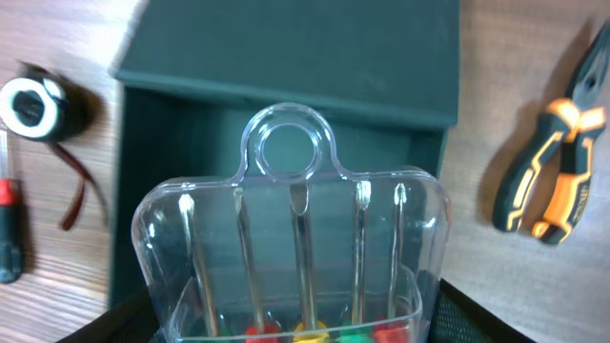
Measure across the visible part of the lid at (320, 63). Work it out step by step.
True size ~ 20.2 cm
Edges: (122, 63), (458, 63)
Size in the image = 458 - 122 = 336 px
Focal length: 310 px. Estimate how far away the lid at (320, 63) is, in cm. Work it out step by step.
Depth = focal length * true size / size in the image = 310 * 20.2 / 336 = 18.6 cm
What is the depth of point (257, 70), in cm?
18.3
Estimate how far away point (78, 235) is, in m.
0.288
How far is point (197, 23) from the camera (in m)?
0.197
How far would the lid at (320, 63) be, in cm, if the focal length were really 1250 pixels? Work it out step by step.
Depth = focal length * true size / size in the image = 1250 * 20.2 / 336 = 75.1 cm
